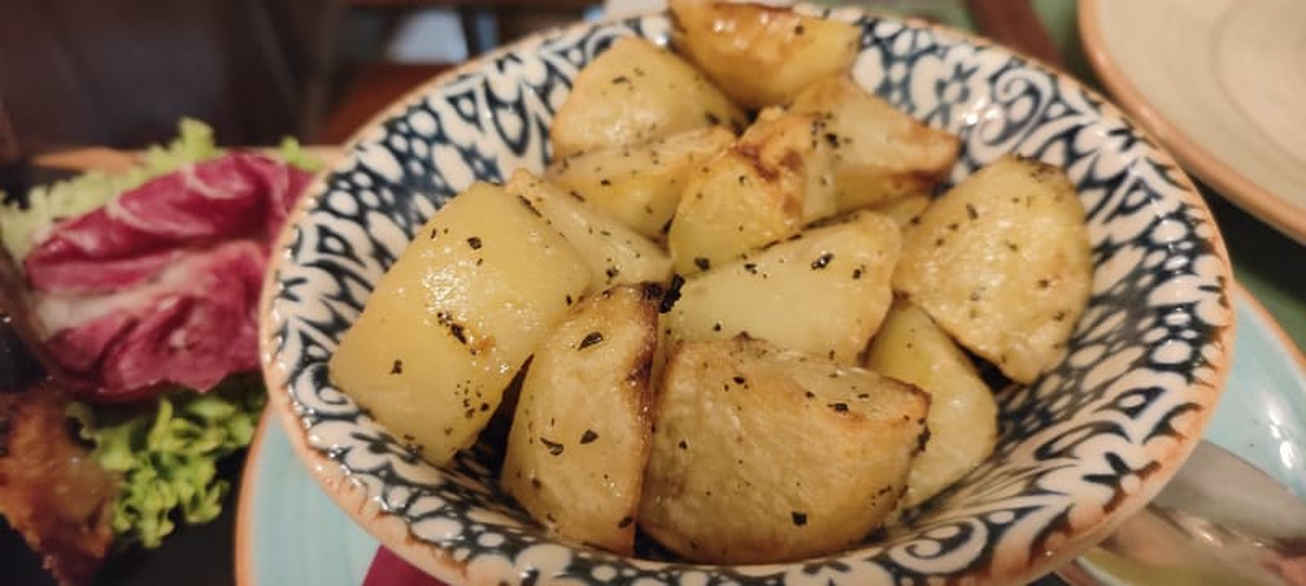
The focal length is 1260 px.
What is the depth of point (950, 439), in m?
0.23
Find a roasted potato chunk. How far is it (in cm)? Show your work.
Location: (774, 454)
Edges: (647, 470), (924, 431)
Apparent span = sqrt((924 - 647)**2 + (470 - 431)**2) = 280 px
Physical span ~ 4.7 cm
Distance = focal length * physical span / apparent span = 1260 * 4.7 / 280 = 21.1 cm
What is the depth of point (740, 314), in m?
0.23
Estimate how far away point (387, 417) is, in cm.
22.2
